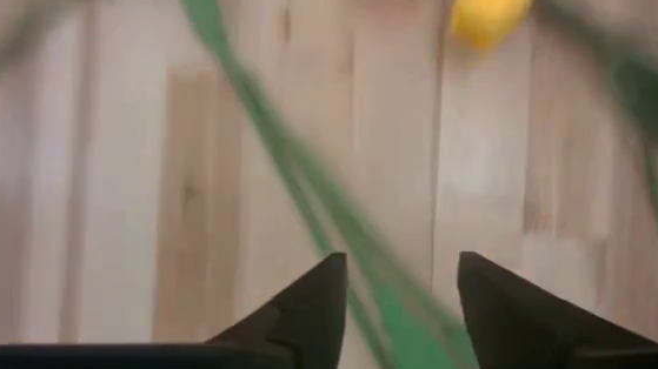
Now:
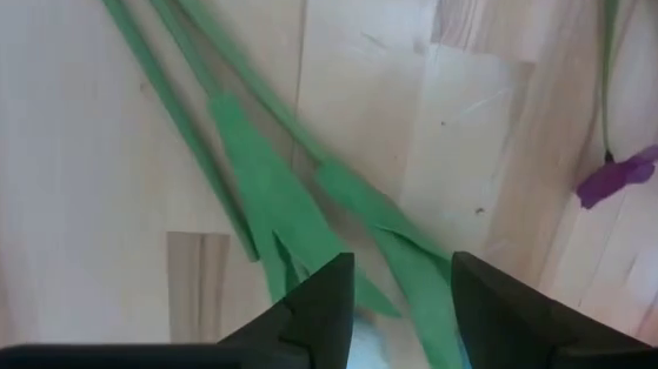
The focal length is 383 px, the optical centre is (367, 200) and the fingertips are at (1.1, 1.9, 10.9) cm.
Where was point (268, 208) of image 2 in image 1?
out of view
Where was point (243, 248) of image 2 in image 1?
out of view
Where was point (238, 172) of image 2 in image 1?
[393, 341]
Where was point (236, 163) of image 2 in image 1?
[391, 335]
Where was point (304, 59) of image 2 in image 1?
[435, 255]
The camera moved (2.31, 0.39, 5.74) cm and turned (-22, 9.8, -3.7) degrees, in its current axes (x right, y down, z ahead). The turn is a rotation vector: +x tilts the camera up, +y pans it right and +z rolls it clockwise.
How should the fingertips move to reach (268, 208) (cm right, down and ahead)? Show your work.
Match in image 1: out of view, so can't triangulate
Depth by eye ≈ 13.4 cm
Right of the camera = (x − centre x) × depth ÷ focal length = (268 − 367) × 13.4 ÷ 383 = -3.5 cm
Down from the camera = (y − centre y) × depth ÷ focal length = (208 − 200) × 13.4 ÷ 383 = 0.3 cm
Offset = (right, down, depth) − fingertips = (-3.5, 0.3, 13.4) − (1.1, 1.9, 10.9) = (-4.6, -1.6, 2.5) cm
Between the fingers? no
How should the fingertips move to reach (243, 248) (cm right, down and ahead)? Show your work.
Match in image 1: out of view, so can't triangulate
Depth by eye ≈ 15.1 cm
Right of the camera = (x − centre x) × depth ÷ focal length = (243 − 367) × 15.1 ÷ 383 = -4.9 cm
Down from the camera = (y − centre y) × depth ÷ focal length = (248 − 200) × 15.1 ÷ 383 = 1.9 cm
Offset = (right, down, depth) − fingertips = (-4.9, 1.9, 15.1) − (1.1, 1.9, 10.9) = (-6.0, 0.0, 4.2) cm
Between the fingers? no
